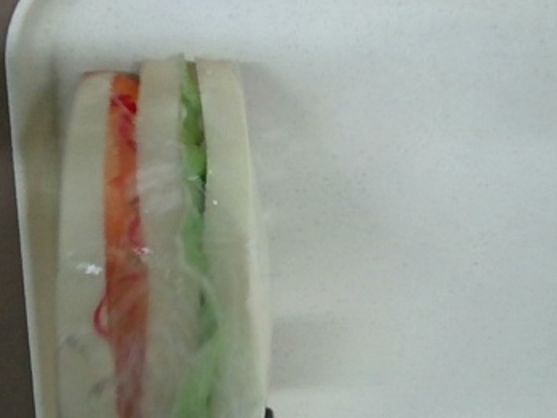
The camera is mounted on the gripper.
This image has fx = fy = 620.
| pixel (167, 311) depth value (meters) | 0.126 |
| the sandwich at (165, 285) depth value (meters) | 0.128 |
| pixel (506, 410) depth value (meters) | 0.246 |
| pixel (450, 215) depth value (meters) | 0.220 |
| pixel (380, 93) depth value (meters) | 0.206 |
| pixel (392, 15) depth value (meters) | 0.199 |
